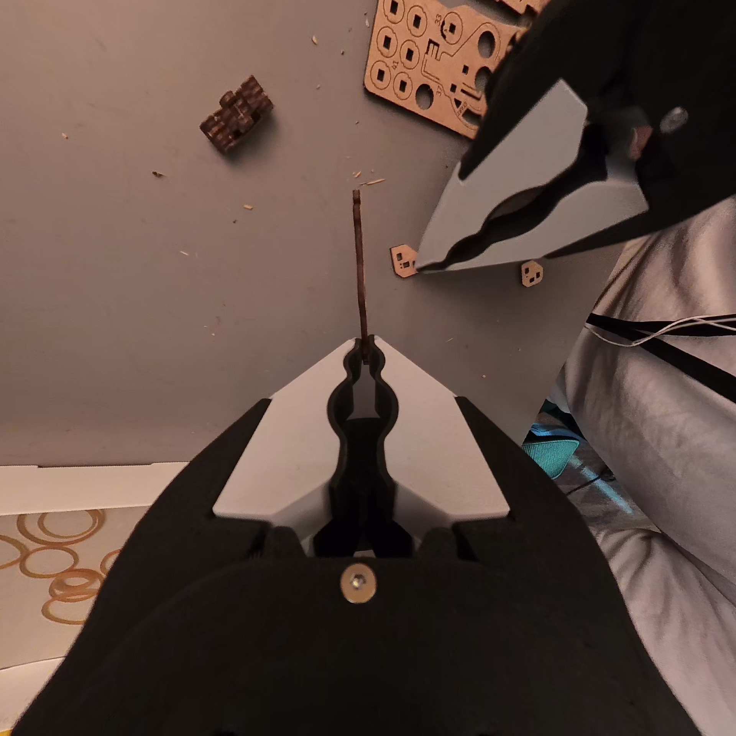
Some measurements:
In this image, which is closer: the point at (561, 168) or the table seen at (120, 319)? The point at (561, 168) and the table seen at (120, 319) differ in depth, and the closer of them is the point at (561, 168).
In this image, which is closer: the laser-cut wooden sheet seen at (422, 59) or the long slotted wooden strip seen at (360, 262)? The laser-cut wooden sheet seen at (422, 59) and the long slotted wooden strip seen at (360, 262) differ in depth, and the closer of them is the long slotted wooden strip.
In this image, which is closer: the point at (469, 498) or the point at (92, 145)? The point at (469, 498) and the point at (92, 145) differ in depth, and the closer of them is the point at (469, 498).
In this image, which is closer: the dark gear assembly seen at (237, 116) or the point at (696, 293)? The dark gear assembly seen at (237, 116) and the point at (696, 293) differ in depth, and the closer of them is the dark gear assembly seen at (237, 116).
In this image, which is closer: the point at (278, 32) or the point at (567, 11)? The point at (278, 32) and the point at (567, 11) differ in depth, and the closer of them is the point at (567, 11).
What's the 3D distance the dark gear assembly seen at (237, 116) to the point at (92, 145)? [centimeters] The dark gear assembly seen at (237, 116) and the point at (92, 145) are 6.2 cm apart.
